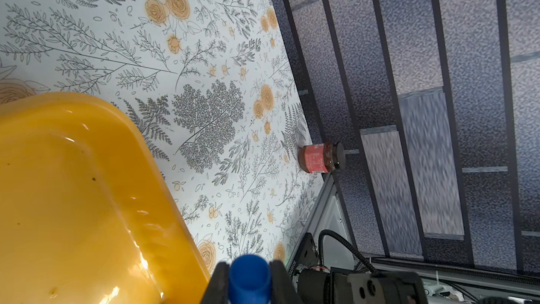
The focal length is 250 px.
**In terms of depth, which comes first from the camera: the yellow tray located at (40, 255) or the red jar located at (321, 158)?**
The yellow tray.

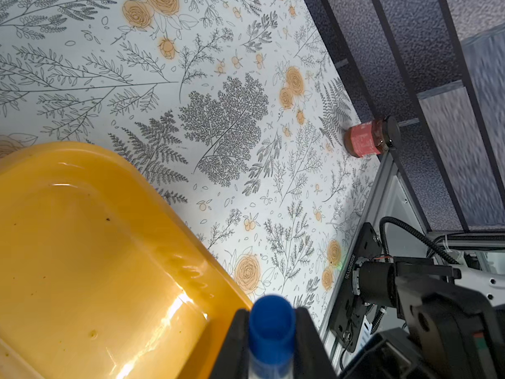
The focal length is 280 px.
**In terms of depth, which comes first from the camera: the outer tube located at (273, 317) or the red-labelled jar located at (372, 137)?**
The outer tube.

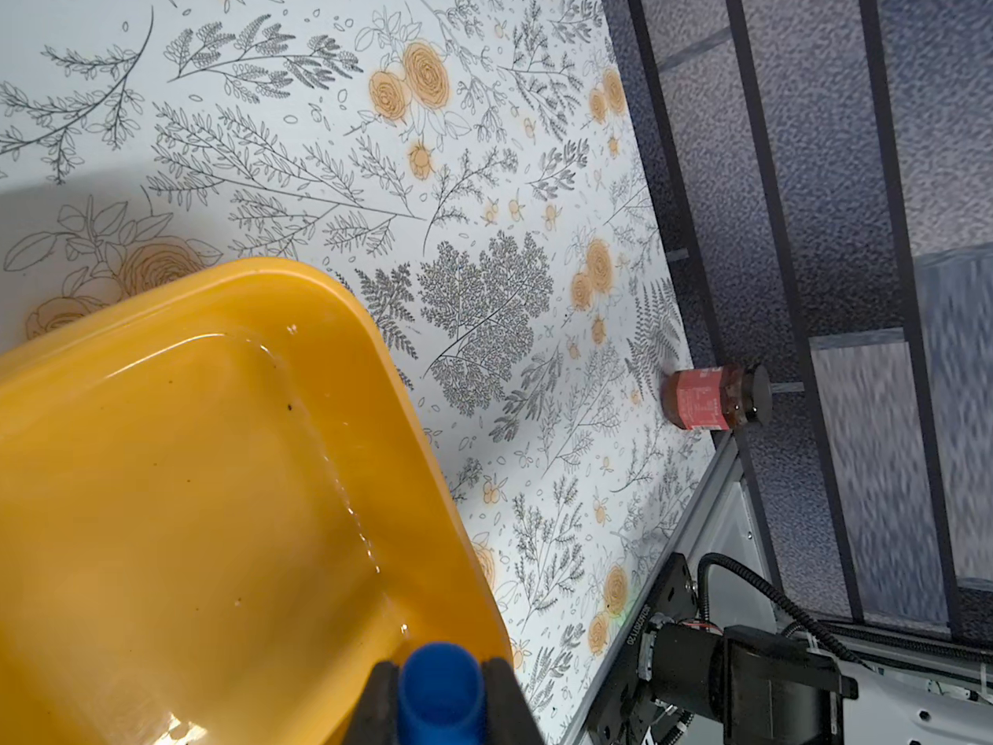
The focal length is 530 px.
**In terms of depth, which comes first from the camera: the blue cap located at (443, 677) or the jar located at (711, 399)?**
The blue cap.

